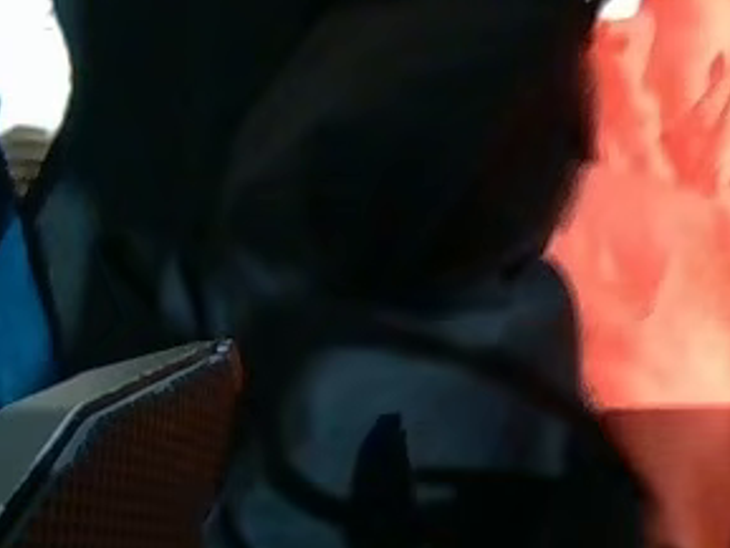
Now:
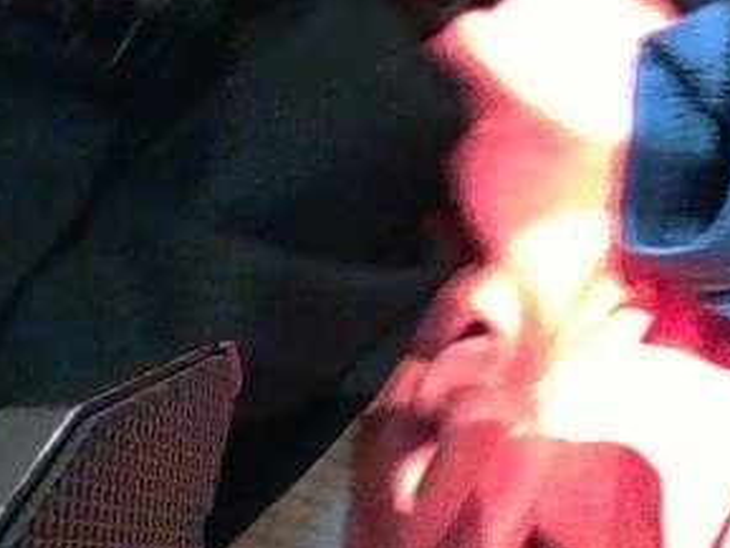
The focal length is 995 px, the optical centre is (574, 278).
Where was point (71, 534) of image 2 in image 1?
on the gripper
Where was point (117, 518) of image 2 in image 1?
on the gripper
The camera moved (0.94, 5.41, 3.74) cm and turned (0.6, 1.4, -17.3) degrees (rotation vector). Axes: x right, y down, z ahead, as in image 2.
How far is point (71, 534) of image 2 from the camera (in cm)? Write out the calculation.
Match in image 1: it moves with the camera, so can't triangulate
Estimated depth ≈ 7.4 cm
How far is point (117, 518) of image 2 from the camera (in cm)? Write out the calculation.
Match in image 1: it moves with the camera, so can't triangulate
Estimated depth ≈ 8.1 cm
